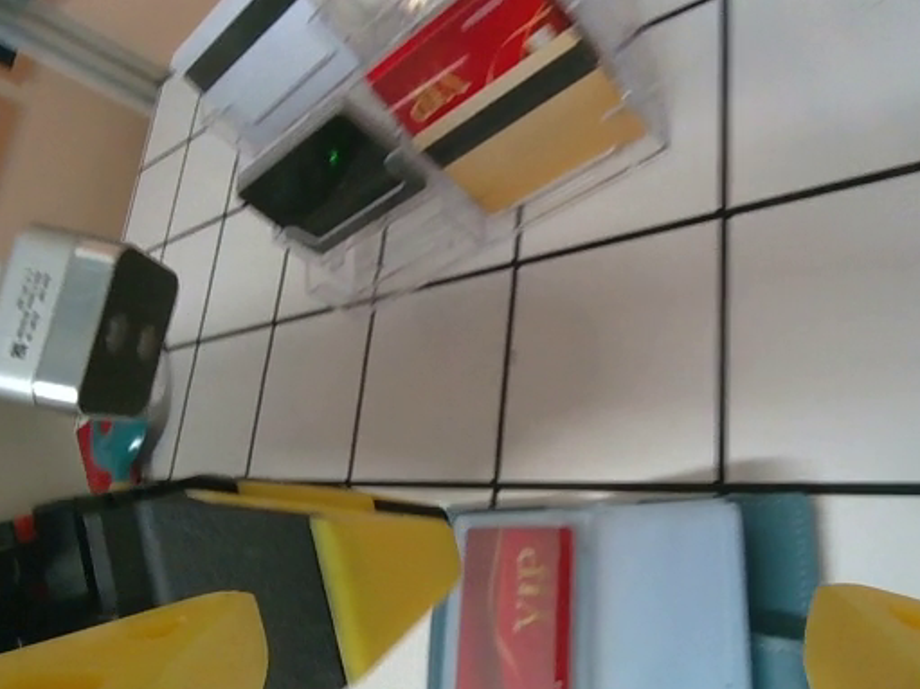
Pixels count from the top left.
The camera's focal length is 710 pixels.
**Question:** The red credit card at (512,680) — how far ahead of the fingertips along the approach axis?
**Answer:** About 10.8 cm.

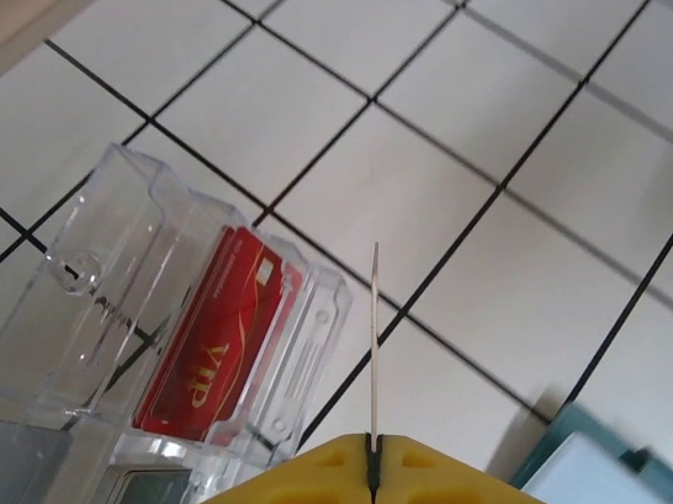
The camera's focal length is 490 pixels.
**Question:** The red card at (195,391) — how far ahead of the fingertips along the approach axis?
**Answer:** About 9.2 cm.

